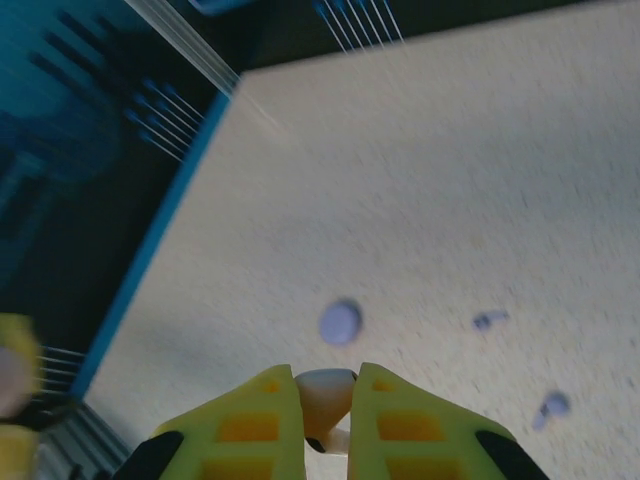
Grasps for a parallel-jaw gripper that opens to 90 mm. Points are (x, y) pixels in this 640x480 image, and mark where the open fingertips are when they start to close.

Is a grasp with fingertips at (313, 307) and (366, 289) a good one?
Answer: No

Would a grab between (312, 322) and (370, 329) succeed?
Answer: Yes

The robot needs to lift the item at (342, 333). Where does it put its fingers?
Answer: [[327, 354], [353, 299]]

